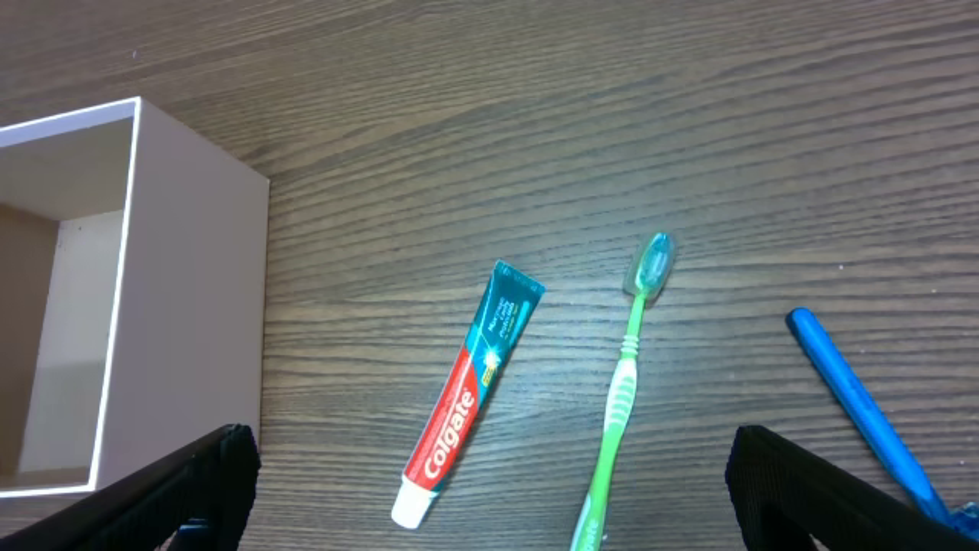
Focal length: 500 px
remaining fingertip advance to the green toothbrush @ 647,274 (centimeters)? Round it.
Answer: 16 cm
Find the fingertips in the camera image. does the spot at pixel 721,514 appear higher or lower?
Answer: lower
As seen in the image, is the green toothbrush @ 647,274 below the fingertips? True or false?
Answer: false
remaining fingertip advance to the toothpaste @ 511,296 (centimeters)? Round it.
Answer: 17 cm
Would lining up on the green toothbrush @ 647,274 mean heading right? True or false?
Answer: true
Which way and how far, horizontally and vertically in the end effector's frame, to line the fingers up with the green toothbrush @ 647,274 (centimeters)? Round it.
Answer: 8 cm right and 3 cm down
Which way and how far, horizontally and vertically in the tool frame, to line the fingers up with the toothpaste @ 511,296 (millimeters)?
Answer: 13 mm right and 53 mm down
